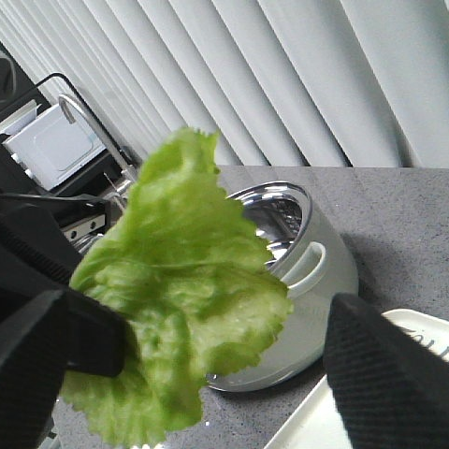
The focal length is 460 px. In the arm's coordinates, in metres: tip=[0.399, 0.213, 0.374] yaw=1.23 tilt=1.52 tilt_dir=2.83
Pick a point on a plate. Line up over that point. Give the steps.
Plate: at (314, 426)
Going straight down, the gripper lands: below the picture
Gap right in the picture ≈ -0.074 m
Gap up in the picture ≈ 0.217 m
Picture right, in the arm's axes = (cos(yaw), sin(yaw)) = (cos(1.23), sin(1.23)) = (0.334, 0.942)
Picture up, in the arm's axes = (-sin(yaw), cos(yaw)) = (-0.942, 0.334)
Move = gap right × picture right + gap up × picture up = -0.074 × (0.334, 0.942) + 0.217 × (-0.942, 0.334) = (-0.229, 0.003) m
New position = tip + move = (0.399, 0.213) + (-0.229, 0.003) = (0.170, 0.216) m
Distance to move = √((-0.229)² + 0.003²) = 0.229 m
Lined up before moving (within 0.02 m)? 0.229 ≥ 0.02, so no
